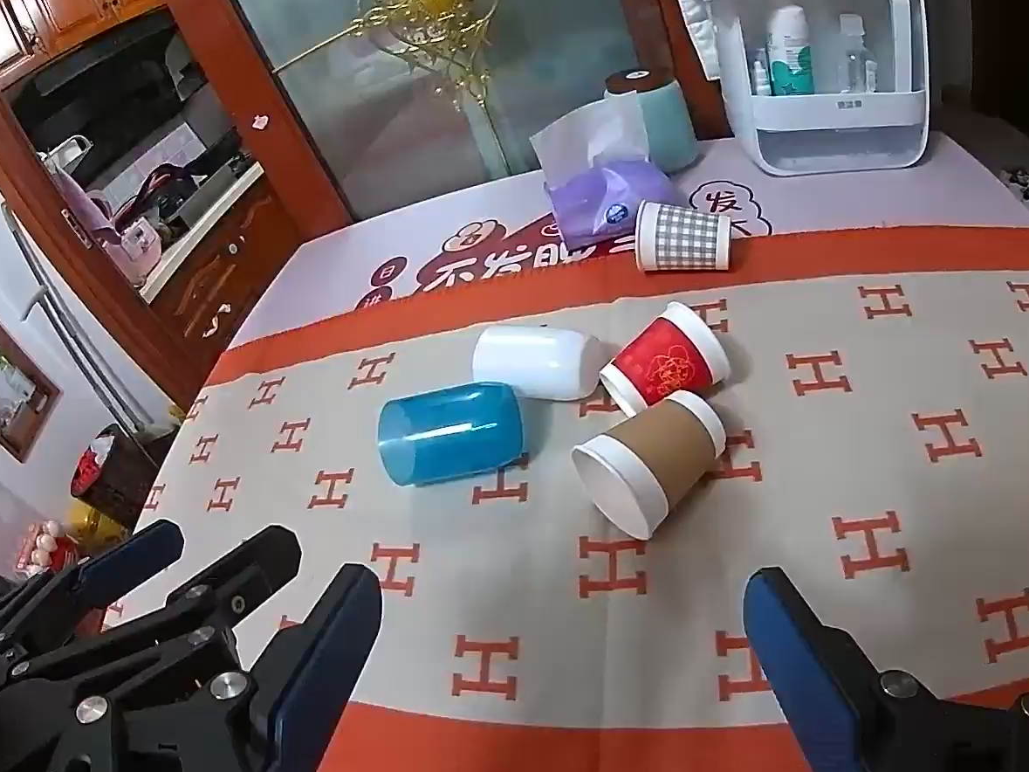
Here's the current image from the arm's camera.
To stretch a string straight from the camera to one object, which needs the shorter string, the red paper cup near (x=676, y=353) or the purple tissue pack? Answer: the red paper cup
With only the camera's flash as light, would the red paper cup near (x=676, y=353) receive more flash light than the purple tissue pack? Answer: yes
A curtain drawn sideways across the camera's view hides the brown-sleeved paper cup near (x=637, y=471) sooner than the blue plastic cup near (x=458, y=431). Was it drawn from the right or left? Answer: right
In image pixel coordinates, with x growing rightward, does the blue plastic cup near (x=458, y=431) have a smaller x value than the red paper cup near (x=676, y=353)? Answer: yes
